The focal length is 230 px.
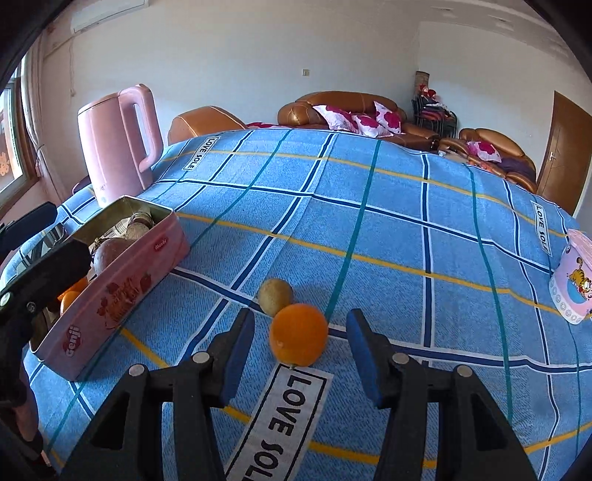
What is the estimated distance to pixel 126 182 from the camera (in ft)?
1.044

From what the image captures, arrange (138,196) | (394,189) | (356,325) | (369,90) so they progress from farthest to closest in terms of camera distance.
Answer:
(369,90)
(138,196)
(394,189)
(356,325)

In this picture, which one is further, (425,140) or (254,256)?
(425,140)

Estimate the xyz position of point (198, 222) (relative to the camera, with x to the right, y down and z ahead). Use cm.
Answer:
(-12.2, -3.8, 25.4)

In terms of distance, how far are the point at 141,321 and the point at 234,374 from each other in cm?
13.1

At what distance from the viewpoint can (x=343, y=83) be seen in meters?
2.335

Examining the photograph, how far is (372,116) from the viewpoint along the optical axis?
7.846 feet

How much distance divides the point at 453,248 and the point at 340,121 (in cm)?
214.0

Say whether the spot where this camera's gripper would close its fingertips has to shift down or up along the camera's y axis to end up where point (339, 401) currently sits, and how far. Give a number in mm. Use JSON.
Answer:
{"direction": "down", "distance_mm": 51}

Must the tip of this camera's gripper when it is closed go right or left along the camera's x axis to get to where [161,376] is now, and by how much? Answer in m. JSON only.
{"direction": "left", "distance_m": 0.052}

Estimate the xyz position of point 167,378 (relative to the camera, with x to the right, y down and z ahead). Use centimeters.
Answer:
(-4.8, 4.5, 6.4)

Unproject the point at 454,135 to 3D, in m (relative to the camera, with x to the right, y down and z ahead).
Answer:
(2.592, -1.990, 2.747)

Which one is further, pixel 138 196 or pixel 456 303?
pixel 138 196

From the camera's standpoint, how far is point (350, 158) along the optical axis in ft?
0.996

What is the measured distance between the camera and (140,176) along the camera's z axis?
0.340 metres

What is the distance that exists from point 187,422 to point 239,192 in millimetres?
289

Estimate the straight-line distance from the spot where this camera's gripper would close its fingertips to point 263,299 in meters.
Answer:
0.037

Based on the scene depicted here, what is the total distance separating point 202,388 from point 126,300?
0.153m

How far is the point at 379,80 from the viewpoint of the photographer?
8.240 ft

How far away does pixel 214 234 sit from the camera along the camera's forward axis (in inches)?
9.30

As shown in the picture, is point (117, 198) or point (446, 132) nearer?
point (117, 198)

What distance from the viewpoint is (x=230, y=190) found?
0.991 feet

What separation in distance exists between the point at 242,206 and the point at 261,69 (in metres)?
2.456

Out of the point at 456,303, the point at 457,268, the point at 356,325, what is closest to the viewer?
the point at 356,325

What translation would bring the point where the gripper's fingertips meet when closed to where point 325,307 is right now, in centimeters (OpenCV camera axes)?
(1.9, 0.3, 3.8)

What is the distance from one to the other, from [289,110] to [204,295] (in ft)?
8.024

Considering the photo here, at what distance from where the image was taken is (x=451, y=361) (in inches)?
4.77
